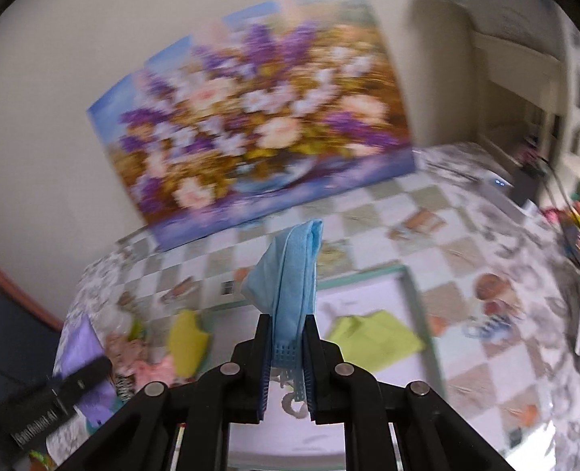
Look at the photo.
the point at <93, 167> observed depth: 47.3 centimetres
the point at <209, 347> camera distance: 33.2 centimetres
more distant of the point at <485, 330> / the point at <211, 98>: The point at <211, 98>
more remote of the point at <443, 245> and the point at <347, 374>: The point at <443, 245>
